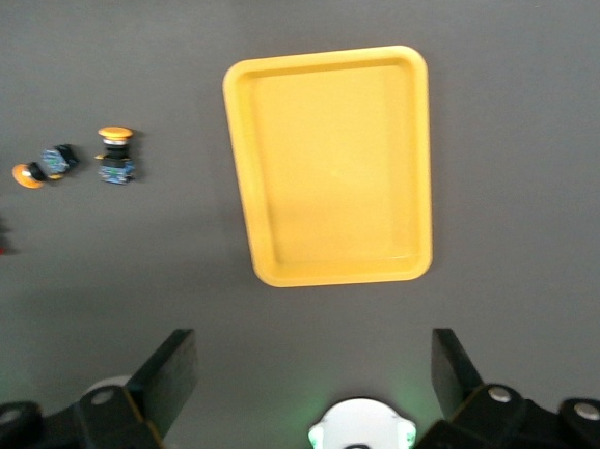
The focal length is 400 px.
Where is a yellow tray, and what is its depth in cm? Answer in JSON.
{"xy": [328, 127], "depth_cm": 56.8}
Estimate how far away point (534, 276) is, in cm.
62.1
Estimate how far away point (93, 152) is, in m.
0.603
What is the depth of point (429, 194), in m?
0.564
